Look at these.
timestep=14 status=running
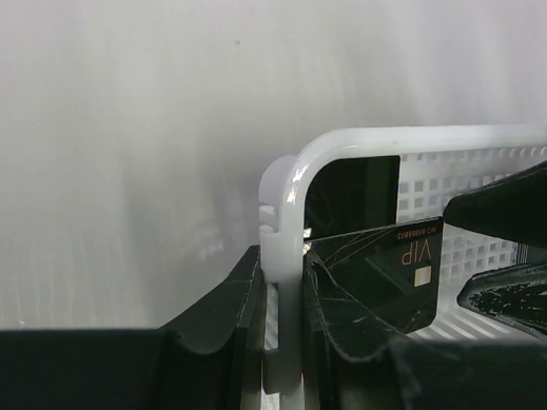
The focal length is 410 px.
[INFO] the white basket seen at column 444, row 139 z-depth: 0.137 metres
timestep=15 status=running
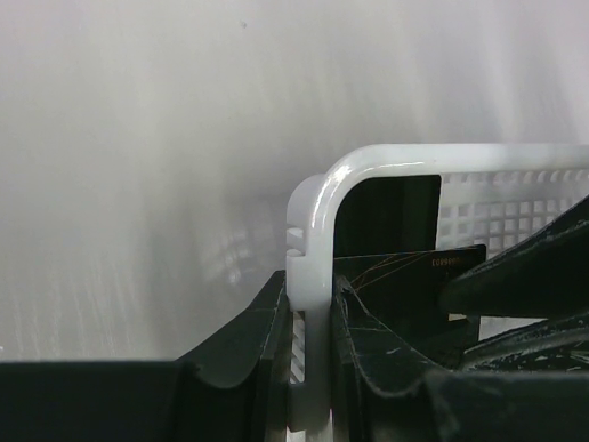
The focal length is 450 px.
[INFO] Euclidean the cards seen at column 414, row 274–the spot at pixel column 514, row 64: 0.175 metres
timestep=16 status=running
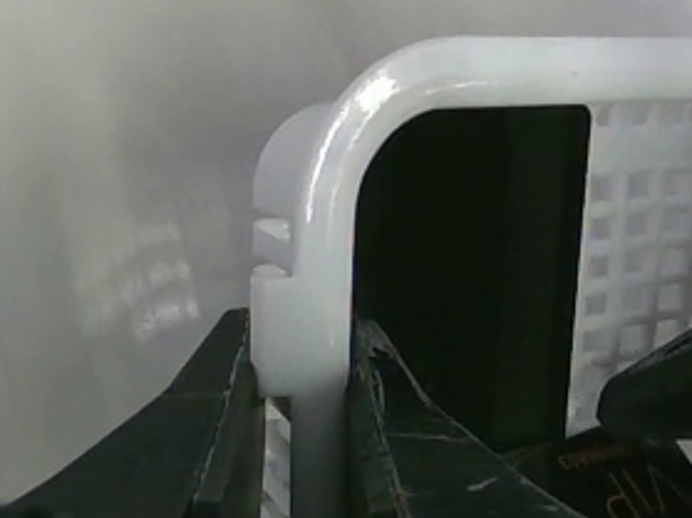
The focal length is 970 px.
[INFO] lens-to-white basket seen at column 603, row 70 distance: 0.133 metres
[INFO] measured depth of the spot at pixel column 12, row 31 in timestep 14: 0.154 metres
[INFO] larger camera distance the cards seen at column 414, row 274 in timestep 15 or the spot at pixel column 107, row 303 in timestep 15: the cards seen at column 414, row 274 in timestep 15
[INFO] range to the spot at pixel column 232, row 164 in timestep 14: 0.185 metres
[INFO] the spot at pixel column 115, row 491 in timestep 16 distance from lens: 0.081 metres
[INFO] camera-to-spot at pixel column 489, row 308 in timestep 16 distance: 0.168 metres
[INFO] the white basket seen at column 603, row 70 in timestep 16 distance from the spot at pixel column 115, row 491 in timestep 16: 0.088 metres
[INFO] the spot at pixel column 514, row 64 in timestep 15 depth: 0.268 metres
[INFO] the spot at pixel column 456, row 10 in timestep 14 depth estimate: 0.280 metres
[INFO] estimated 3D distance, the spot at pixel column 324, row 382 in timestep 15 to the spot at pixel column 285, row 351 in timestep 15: 0.025 metres
